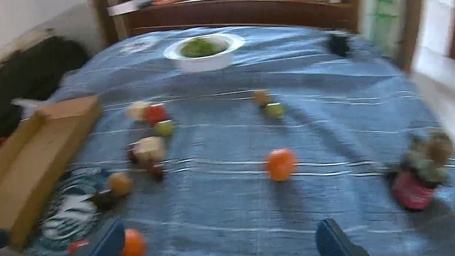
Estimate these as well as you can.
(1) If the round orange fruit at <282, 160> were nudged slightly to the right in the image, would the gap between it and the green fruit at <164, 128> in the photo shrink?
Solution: no
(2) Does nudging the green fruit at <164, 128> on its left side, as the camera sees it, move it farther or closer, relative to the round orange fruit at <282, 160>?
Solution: closer
